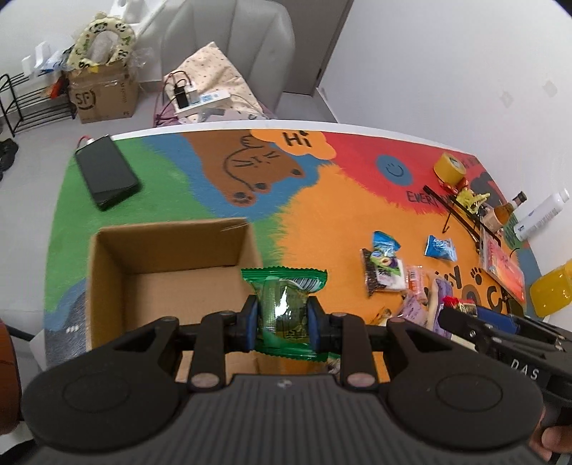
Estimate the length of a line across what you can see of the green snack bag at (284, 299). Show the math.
True size ≈ 4.9 cm
Edges: (284, 267), (284, 356)
Size in pixels = 356 − 267 = 89 px
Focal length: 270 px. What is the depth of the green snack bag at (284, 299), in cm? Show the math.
Distance = focal length × true size / size in pixels = 270 × 4.9 / 89 = 14.9 cm
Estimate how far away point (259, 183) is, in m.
0.417
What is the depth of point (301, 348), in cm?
13.1
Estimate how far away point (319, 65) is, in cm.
174.9
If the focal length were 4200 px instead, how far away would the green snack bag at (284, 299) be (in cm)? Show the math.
Distance = focal length × true size / size in pixels = 4200 × 4.9 / 89 = 231.2 cm
